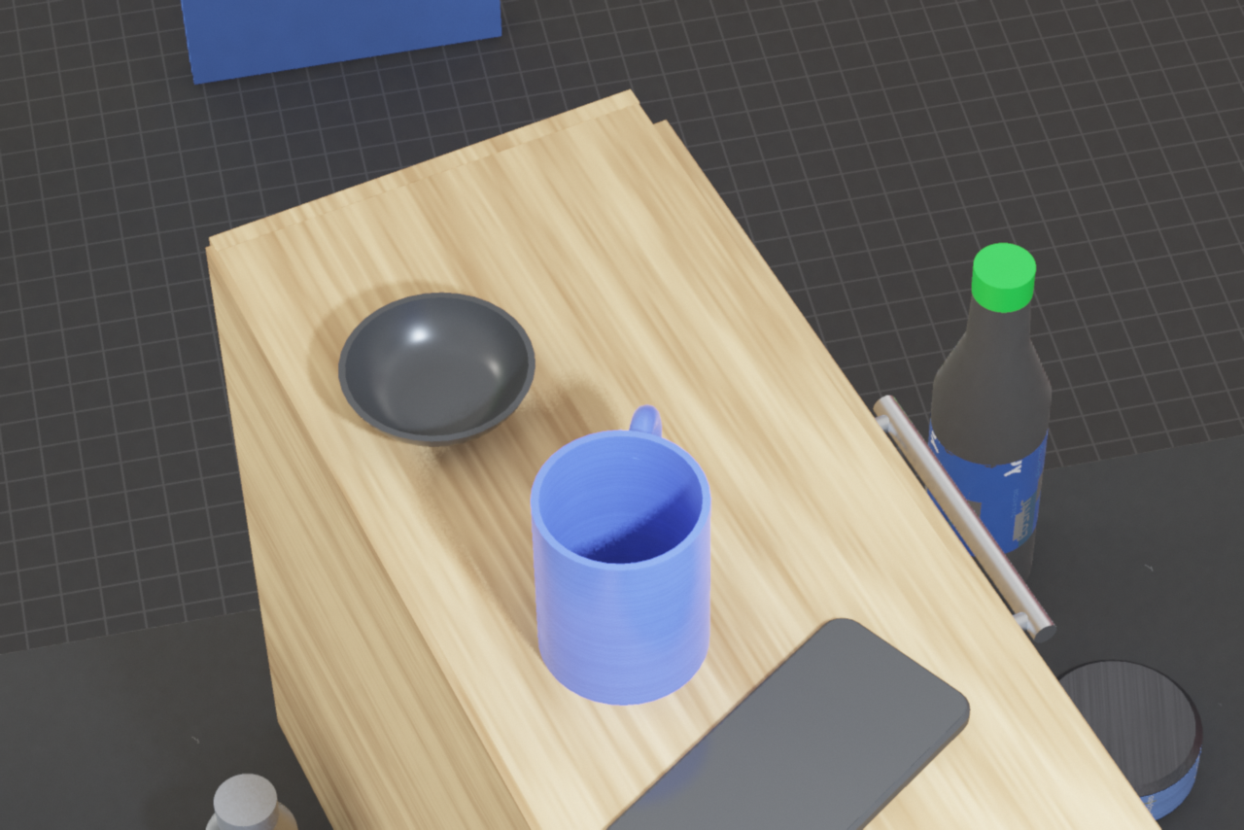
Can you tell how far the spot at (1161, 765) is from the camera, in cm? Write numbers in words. one hundred seventy-eight centimetres
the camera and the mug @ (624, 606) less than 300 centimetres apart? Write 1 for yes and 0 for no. 1
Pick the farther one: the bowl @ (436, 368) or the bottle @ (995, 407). the bottle
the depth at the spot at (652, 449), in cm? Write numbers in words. one hundred thirty-eight centimetres
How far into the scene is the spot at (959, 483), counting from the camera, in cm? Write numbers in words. one hundred eighty-two centimetres
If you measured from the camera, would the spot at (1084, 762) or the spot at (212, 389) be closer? the spot at (1084, 762)
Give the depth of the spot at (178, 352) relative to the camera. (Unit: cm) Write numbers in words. three hundred twenty-six centimetres
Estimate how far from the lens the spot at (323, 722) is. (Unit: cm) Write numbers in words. one hundred seventy-two centimetres
